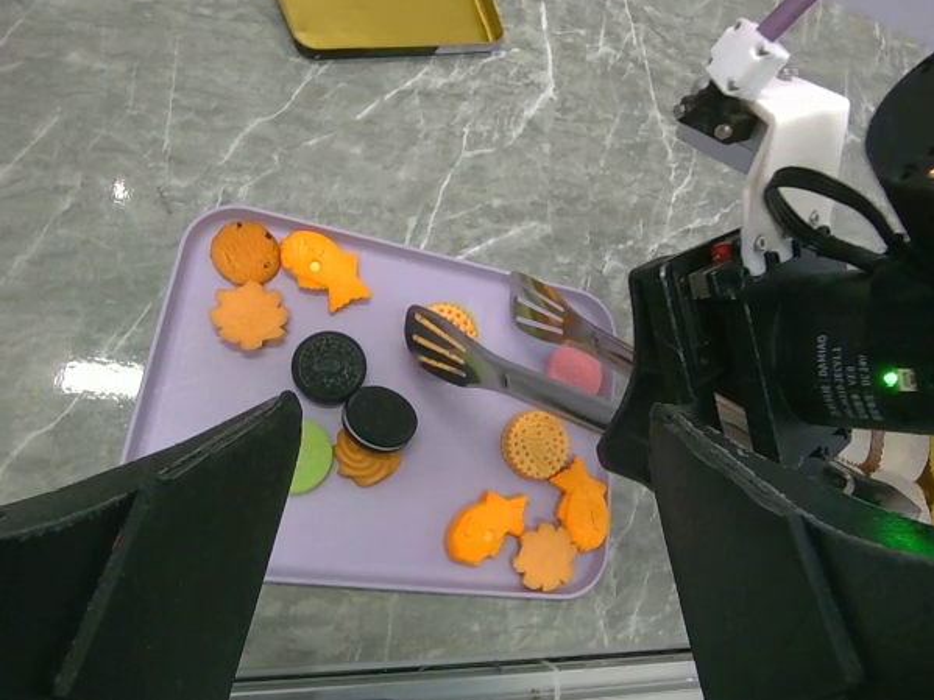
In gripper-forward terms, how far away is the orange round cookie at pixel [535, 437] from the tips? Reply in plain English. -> Around 0.137 meters to go.
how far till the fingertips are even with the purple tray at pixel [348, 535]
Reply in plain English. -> Still 0.061 meters.
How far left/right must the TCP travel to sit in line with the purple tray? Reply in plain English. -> Just about 0.085 meters left.
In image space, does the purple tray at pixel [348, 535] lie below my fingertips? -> Yes.
